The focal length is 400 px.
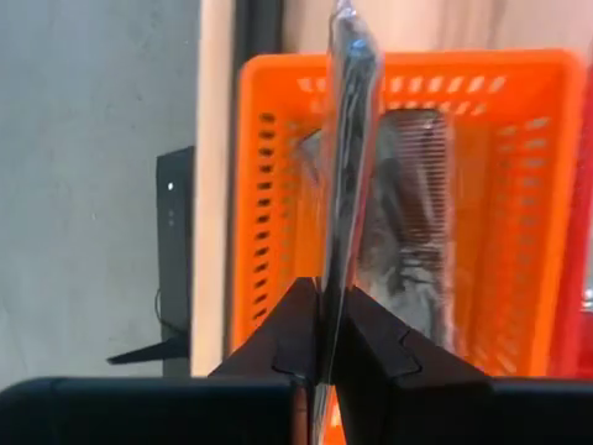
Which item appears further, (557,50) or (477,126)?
(477,126)

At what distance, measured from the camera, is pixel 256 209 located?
0.527ft

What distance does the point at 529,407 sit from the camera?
0.035 metres

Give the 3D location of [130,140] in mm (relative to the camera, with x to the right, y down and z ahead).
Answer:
(-487, -241, 1162)

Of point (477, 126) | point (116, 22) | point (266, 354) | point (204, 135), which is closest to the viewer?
point (266, 354)

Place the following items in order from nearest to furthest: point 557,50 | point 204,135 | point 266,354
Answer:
point 266,354
point 557,50
point 204,135

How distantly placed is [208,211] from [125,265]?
1119 mm

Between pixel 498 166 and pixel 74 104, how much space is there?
4.305 ft

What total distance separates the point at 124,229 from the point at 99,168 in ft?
0.648

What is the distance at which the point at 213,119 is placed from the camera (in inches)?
8.09

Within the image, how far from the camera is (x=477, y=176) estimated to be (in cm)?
18.1

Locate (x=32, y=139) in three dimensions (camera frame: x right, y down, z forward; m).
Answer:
(-0.833, -0.263, 1.239)

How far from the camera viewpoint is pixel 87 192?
47.92 inches

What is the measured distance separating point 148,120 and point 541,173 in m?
1.159

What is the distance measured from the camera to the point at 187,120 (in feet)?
3.657

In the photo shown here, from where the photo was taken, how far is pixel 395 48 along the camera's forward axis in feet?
0.607

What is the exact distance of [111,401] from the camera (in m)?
0.033

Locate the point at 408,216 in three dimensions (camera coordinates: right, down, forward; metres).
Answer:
(0.049, -0.002, 0.178)

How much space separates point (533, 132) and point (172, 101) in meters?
1.109

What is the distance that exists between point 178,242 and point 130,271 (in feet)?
2.329

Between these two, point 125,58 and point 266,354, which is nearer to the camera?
point 266,354

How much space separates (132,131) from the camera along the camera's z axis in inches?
45.57

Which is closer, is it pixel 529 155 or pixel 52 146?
pixel 529 155
